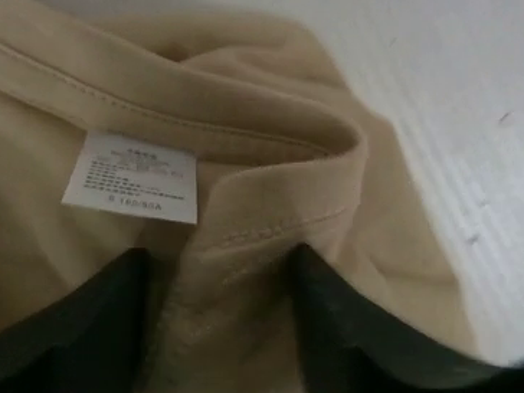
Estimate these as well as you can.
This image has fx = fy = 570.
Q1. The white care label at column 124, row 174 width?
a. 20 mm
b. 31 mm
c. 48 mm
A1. b

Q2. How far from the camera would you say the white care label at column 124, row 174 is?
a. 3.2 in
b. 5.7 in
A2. b

